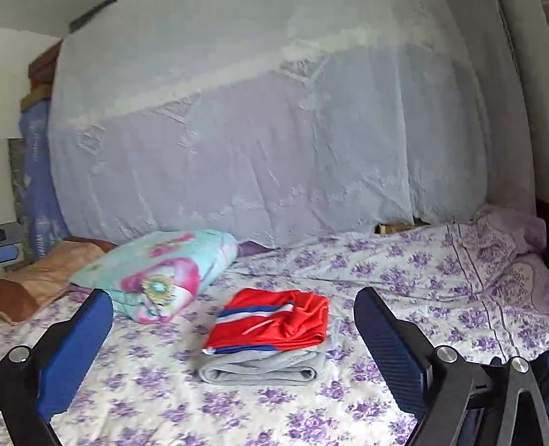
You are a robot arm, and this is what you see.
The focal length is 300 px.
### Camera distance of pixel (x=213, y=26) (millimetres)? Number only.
882

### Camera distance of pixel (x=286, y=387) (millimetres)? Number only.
477

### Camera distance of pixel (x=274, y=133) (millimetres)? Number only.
904

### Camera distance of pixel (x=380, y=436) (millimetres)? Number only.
338

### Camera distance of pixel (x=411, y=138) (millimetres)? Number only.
749

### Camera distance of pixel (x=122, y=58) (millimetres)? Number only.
986

